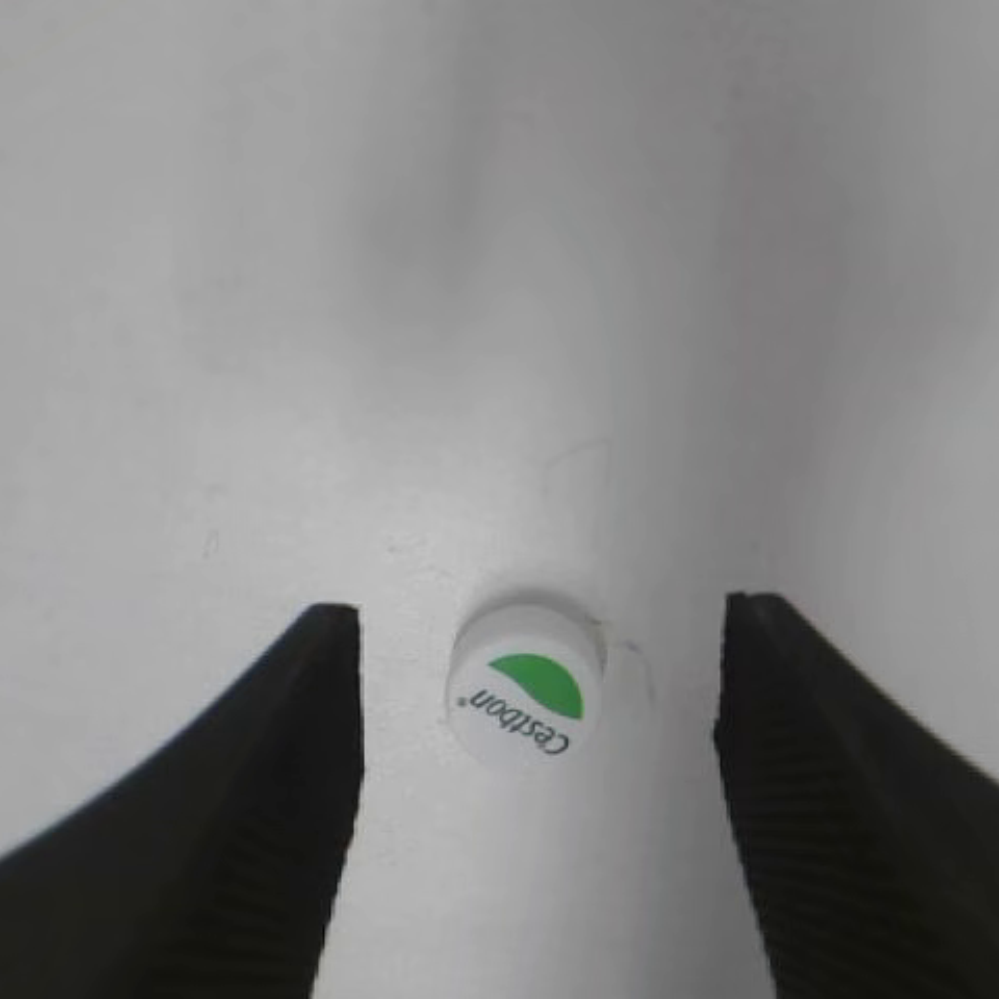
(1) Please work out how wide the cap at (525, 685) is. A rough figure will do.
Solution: 3 centimeters.
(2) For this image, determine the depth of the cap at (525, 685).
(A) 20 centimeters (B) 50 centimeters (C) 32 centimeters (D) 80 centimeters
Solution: (A)
